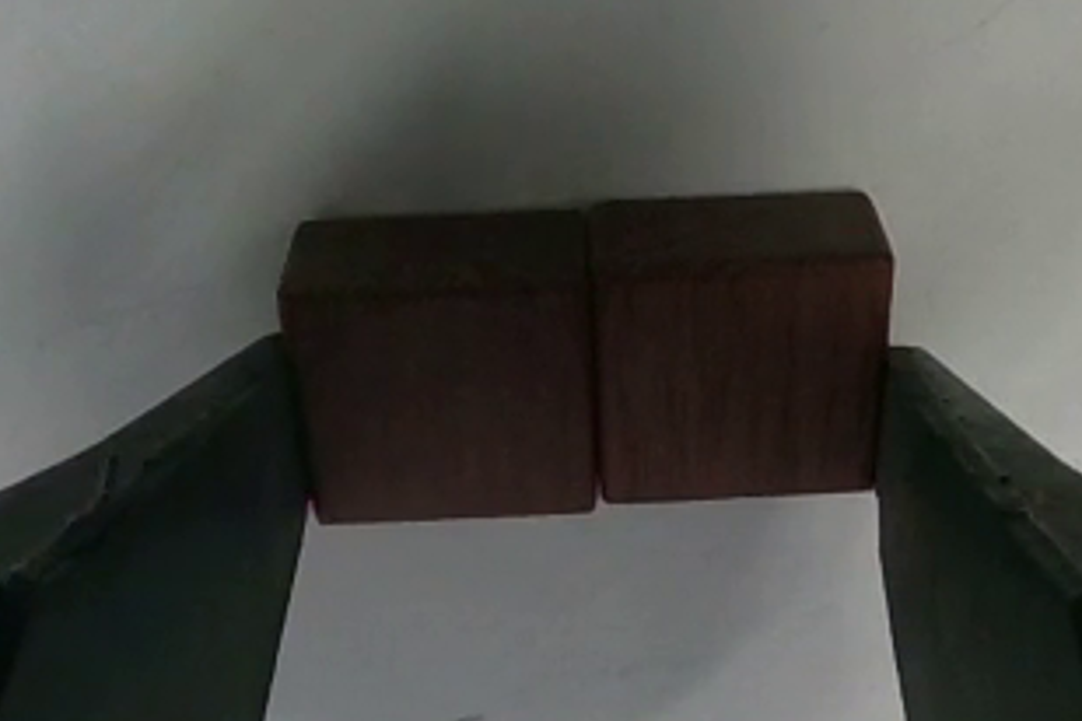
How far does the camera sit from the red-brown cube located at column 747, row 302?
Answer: 13.3 centimeters
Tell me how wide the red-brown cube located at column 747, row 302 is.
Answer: 2.8 centimeters
